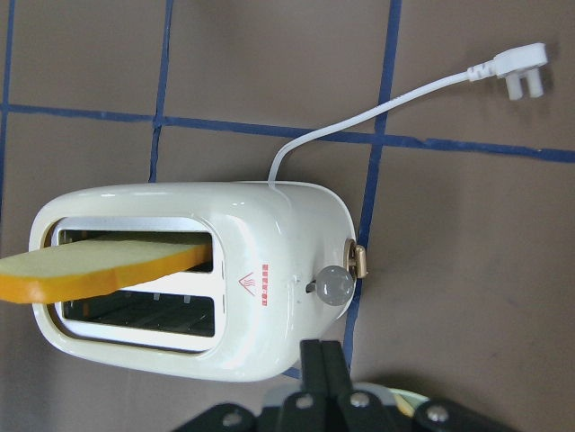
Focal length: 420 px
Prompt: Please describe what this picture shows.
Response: A white toaster with a toy-like slice of bread sticking out of one slot sits on a brown surface marked with blue lines, with its power cord unplugged and a dark gripper at the bottom edge.

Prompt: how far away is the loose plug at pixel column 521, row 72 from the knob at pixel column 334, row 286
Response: 23.0 cm

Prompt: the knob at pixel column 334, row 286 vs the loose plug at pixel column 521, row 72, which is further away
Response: the loose plug

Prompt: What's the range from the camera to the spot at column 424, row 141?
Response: 36.3 cm

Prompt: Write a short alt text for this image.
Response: A toaster seen from above, with a bread-like slice in one slot and its plug lying loose.

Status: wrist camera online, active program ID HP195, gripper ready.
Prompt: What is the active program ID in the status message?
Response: HP195

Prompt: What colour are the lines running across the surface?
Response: The lines are blue.

